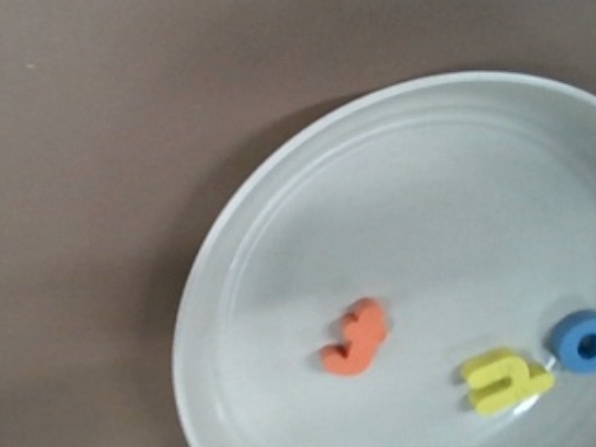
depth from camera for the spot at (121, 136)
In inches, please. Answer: Maybe 9.5 inches.
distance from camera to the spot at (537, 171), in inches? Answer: Looks like 10.4 inches.
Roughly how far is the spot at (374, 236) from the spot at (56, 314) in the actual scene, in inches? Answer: It's about 4.7 inches.
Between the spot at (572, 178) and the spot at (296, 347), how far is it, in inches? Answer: Just about 4.6 inches.
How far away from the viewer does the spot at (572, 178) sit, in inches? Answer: About 10.5 inches from the camera.
